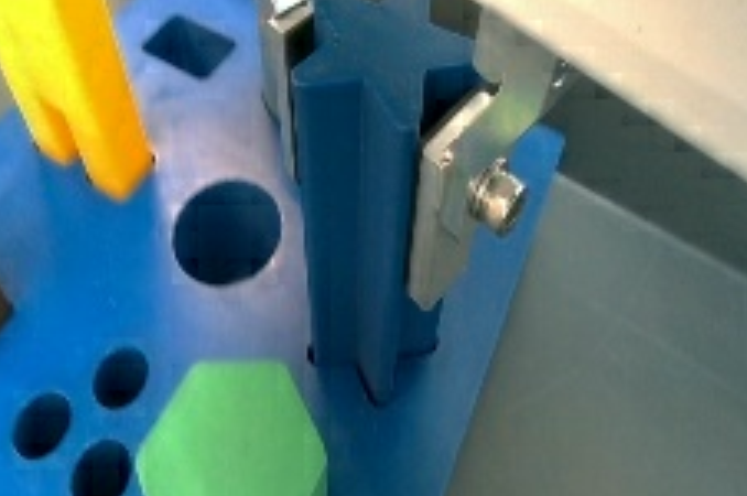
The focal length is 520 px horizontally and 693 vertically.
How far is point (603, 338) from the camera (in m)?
0.245
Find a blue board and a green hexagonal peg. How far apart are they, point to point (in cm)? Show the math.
Blue board: at (87, 276), depth ~ 19.5 cm
Green hexagonal peg: at (233, 471), depth ~ 11.0 cm
Gap across the image ~ 8.3 cm
Depth gap = 19.5 - 11.0 = 8.5 cm
Straight-line distance = sqrt(gap across the image**2 + depth gap**2) = sqrt(8.3**2 + 8.5**2) = 11.9 cm
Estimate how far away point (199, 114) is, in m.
0.236
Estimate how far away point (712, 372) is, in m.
0.237
